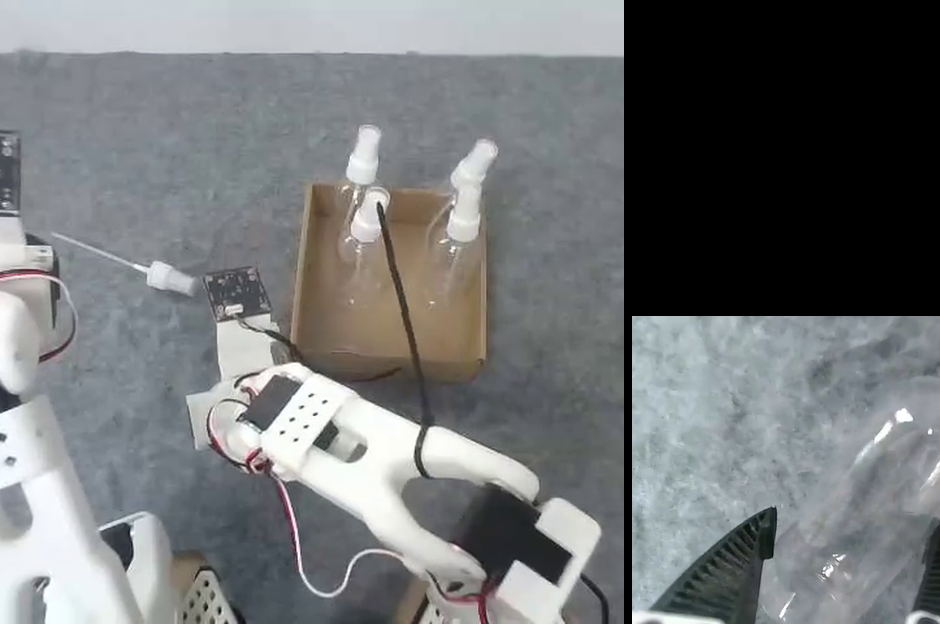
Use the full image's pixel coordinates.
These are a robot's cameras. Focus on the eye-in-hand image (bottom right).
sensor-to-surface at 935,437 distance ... 5.2 inches.
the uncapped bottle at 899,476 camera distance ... 5.4 inches.
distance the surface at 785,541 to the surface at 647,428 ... 3.8 inches.
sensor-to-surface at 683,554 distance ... 7.0 inches.
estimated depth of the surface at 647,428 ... 7.1 inches.
